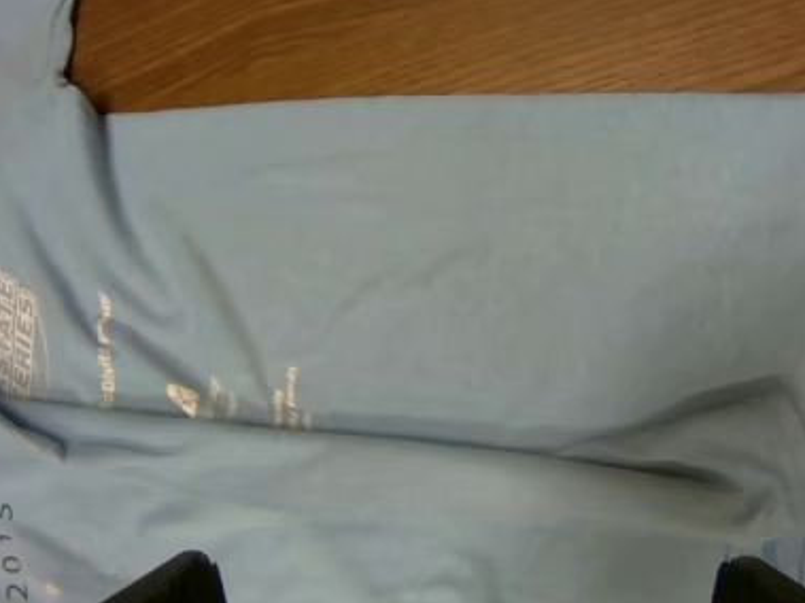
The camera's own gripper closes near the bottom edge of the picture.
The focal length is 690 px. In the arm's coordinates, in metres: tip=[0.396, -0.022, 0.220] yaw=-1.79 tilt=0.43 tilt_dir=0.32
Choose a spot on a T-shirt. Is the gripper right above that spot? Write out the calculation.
T-shirt: at (421, 351)
Where the gripper would land: (581, 387)
Error right in the picture ≈ -0.077 m
Error up in the picture ≈ 0.015 m
Picture right, in the arm's axes = (cos(yaw), sin(yaw)) = (cos(-1.79), sin(-1.79)) = (-0.217, -0.976)
Picture up, in the arm's axes = (-sin(yaw), cos(yaw)) = (0.976, -0.217)
Move = error right × picture right + error up × picture up = -0.077 × (-0.217, -0.976) + 0.015 × (0.976, -0.217) = (0.031, 0.072) m
New position = tip + move = (0.396, -0.022) + (0.031, 0.072) = (0.427, 0.050) m
Length of the move = √(0.031² + 0.072²) = 0.078 m
Lined up (within 0.02 m)? 0.078 ≥ 0.02, so no
